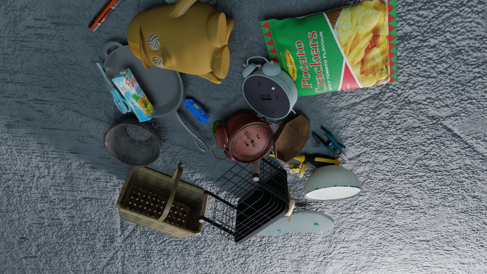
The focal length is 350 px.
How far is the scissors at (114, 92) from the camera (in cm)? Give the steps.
Opposite edges: (96, 63), (131, 111)
Real size across the line of sight ≈ 14.0 cm
Size in the image = sqrt((131 - 96)^2 + (111 - 63)^2) = 59 px
Distance from the camera = focal length * real size / size in the image = 350 * 14.0 / 59 = 83.1 cm
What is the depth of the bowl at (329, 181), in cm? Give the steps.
Opposite edges: (304, 188), (360, 184)
Real size across the line of sight ≈ 15.4 cm
Size in the image = sqrt((360 - 304)^2 + (188 - 184)^2) = 56 px
Distance from the camera = focal length * real size / size in the image = 350 * 15.4 / 56 = 96.2 cm
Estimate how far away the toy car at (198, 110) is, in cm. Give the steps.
Opposite edges: (185, 98), (206, 121)
Real size across the line of sight ≈ 7.8 cm
Size in the image = sqrt((206 - 185)^2 + (121 - 98)^2) = 31 px
Distance from the camera = focal length * real size / size in the image = 350 * 7.8 / 31 = 88.1 cm
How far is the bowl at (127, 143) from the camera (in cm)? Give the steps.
Opposite edges: (103, 142), (160, 142)
Real size across the line of sight ≈ 14.9 cm
Size in the image = 160 - 103 = 57 px
Distance from the camera = focal length * real size / size in the image = 350 * 14.9 / 57 = 91.5 cm
